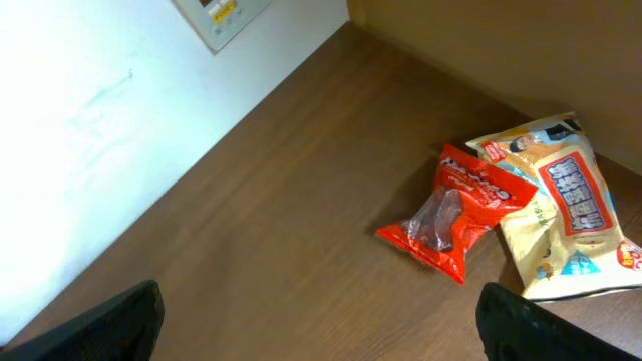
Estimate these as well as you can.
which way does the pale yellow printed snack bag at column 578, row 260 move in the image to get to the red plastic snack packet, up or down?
up
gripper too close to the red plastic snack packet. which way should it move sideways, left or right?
left
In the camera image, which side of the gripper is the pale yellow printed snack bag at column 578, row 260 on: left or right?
right
